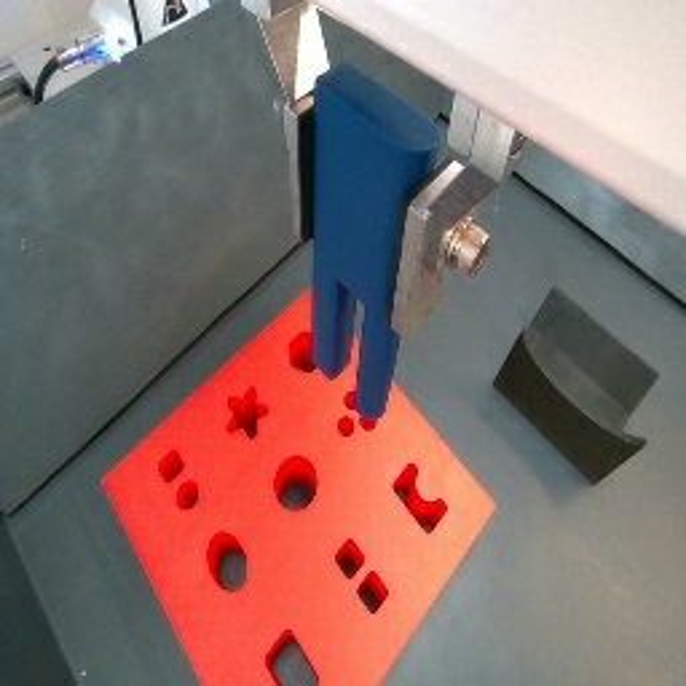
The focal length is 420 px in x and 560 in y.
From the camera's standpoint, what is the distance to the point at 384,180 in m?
0.119

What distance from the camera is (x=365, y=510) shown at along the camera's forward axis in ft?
1.108

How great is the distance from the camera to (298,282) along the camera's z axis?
1.605 ft

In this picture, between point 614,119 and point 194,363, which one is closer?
point 614,119

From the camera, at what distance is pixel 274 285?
0.486m

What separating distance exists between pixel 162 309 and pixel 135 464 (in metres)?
0.129

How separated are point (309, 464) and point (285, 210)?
238mm

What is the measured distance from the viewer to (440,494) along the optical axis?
345 millimetres

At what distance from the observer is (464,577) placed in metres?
0.366

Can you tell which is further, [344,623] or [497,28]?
[344,623]

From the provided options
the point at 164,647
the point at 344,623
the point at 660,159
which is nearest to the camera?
the point at 660,159

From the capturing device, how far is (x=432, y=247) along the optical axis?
0.374ft

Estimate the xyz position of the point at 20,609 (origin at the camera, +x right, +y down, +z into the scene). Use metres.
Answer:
(-0.246, 0.155, 0.326)

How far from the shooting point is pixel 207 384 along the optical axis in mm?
379

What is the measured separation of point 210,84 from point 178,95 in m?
0.035

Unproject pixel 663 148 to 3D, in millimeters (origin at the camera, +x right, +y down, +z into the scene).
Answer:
(48, -22, 61)

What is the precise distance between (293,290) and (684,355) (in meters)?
0.445

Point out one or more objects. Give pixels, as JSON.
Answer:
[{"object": "red board", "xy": [304, 497]}]
